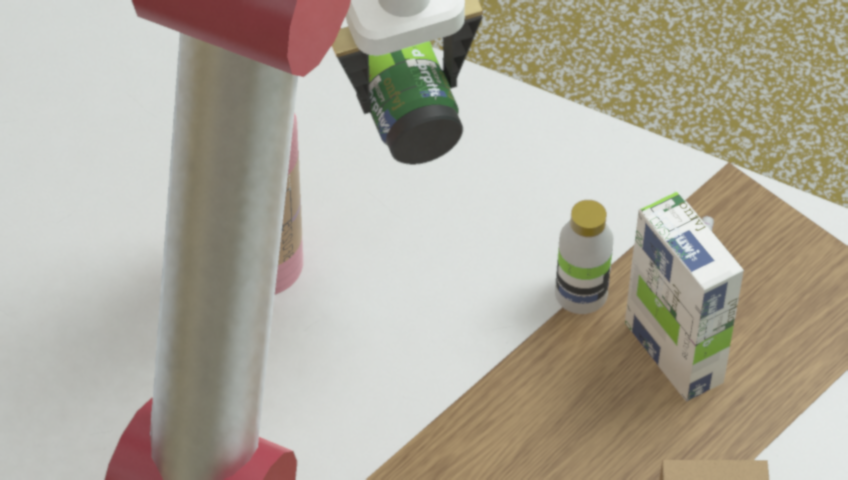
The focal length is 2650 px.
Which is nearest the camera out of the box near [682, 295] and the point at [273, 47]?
point at [273, 47]

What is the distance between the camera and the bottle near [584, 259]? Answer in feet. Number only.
7.2

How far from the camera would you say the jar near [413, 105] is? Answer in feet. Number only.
6.8

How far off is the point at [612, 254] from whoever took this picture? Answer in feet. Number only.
7.6

